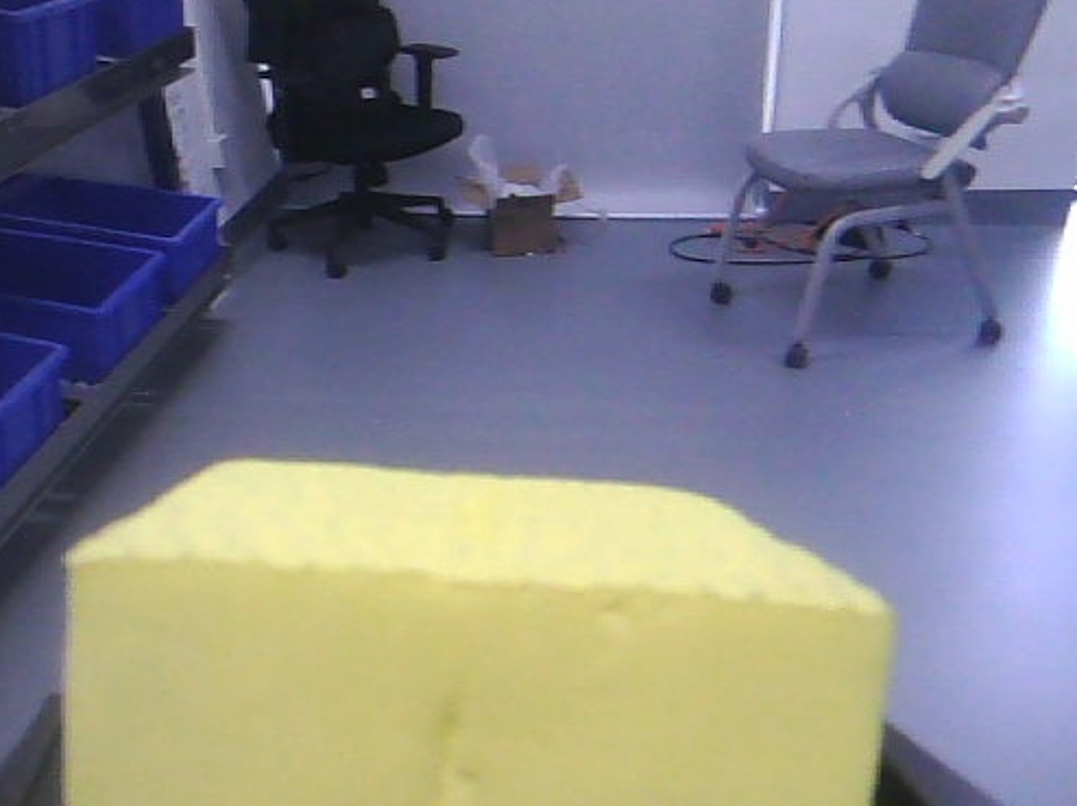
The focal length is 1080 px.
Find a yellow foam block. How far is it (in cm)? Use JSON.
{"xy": [467, 748], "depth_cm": 7.6}
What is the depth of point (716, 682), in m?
0.08
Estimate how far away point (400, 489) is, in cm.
9.5
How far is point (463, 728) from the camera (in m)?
0.08
